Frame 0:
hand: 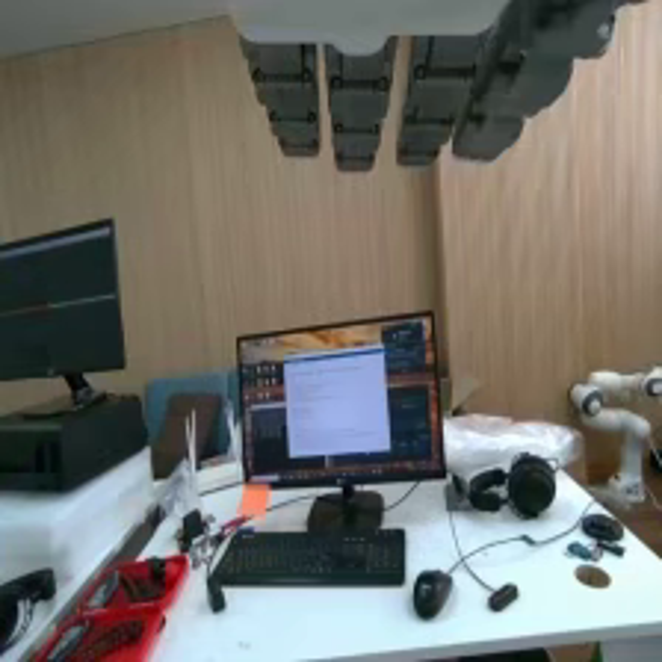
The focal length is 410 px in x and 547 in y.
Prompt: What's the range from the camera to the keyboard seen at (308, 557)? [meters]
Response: Looks like 0.92m.

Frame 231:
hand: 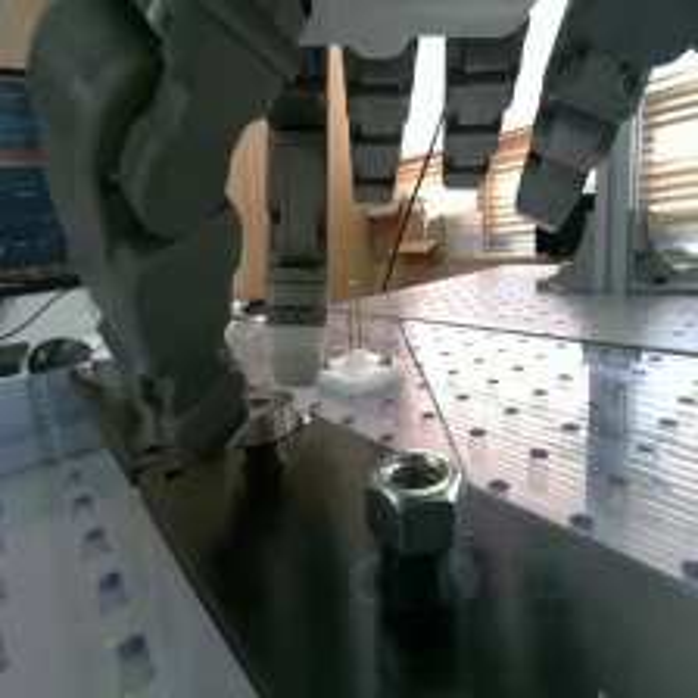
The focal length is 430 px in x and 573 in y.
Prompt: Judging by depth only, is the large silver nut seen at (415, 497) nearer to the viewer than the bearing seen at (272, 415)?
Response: Yes

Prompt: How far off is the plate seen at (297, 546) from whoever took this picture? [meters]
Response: It's about 0.10m away.

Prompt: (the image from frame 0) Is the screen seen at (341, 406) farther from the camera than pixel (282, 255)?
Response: No

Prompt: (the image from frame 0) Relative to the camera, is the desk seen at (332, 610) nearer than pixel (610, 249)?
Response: Yes

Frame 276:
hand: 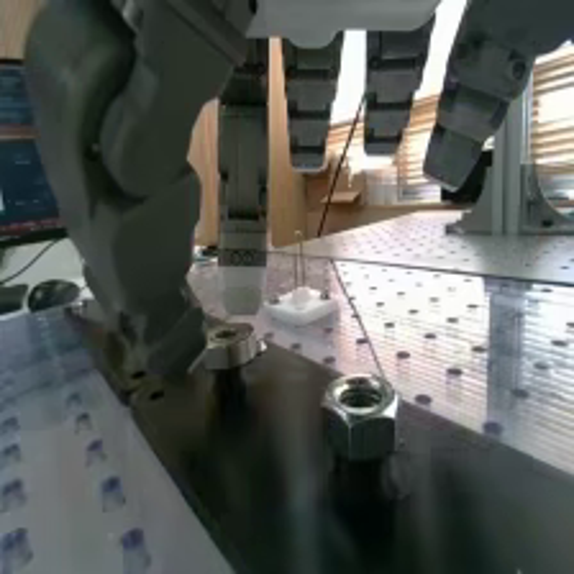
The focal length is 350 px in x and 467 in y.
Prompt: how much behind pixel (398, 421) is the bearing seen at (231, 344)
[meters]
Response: 0.05m more distance.

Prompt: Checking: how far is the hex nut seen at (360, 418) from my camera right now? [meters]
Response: Roughly 0.08m from the viewpoint.

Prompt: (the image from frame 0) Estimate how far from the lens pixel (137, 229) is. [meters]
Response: Depth: 2.65m.

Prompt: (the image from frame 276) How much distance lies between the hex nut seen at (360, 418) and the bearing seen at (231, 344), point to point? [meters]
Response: It comes to 0.06m.

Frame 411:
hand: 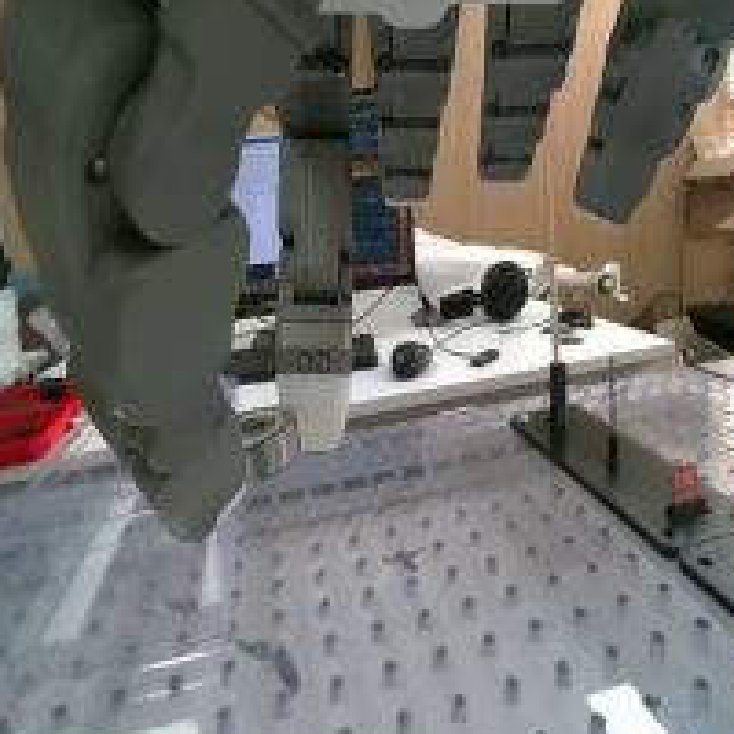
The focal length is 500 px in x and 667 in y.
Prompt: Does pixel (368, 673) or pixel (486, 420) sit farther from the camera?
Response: Pixel (486, 420) is further away.

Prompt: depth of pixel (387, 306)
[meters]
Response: It's roughly 1.29m from the lens.

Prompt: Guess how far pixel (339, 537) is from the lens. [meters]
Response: About 0.32m from the camera.

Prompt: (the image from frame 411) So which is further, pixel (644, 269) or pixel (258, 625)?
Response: Pixel (644, 269).

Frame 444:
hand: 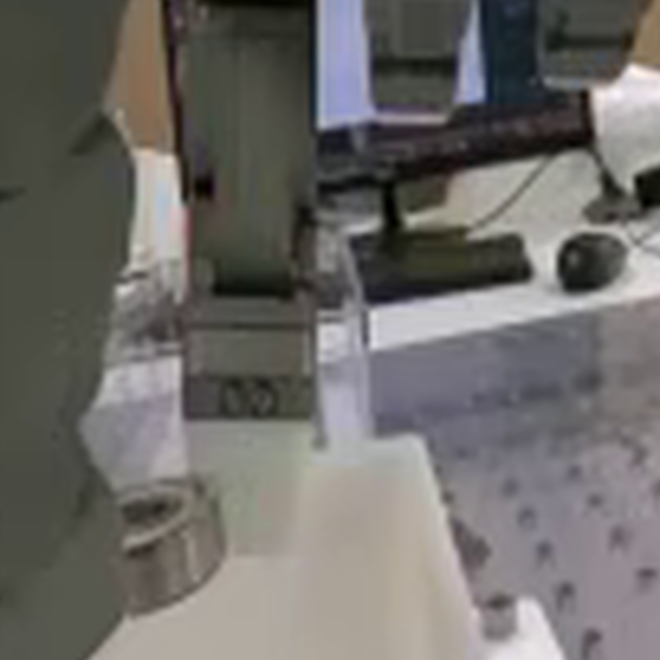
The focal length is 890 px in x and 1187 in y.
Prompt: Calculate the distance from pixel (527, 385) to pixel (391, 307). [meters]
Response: ~0.53m

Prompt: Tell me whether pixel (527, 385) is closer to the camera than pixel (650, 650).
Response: No

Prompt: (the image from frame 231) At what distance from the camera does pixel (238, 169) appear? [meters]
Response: Its depth is about 2.62m.

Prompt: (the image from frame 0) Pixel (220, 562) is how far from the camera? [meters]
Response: 0.95m, roughly.

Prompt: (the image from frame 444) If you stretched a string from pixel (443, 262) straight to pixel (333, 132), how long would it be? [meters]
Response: It's about 0.23m.

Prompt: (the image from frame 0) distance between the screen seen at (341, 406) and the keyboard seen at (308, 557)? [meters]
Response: They're about 0.29m apart.

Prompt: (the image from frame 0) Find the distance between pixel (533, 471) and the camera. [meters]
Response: That's 0.97m.

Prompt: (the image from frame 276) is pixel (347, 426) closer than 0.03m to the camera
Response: No

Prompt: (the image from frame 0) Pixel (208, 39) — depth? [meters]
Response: Pixel (208, 39) sits about 2.56m away.

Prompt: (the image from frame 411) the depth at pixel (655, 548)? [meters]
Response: Estimated at 0.28m.

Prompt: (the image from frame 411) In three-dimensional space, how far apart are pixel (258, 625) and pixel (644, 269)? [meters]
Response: Around 3.31m.

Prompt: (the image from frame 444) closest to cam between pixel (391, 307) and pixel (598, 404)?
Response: That would be pixel (598, 404).

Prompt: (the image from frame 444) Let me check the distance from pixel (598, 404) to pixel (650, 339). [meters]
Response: Roughly 0.09m.

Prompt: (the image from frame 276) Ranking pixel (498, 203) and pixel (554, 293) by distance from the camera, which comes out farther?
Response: Pixel (498, 203) is farther.

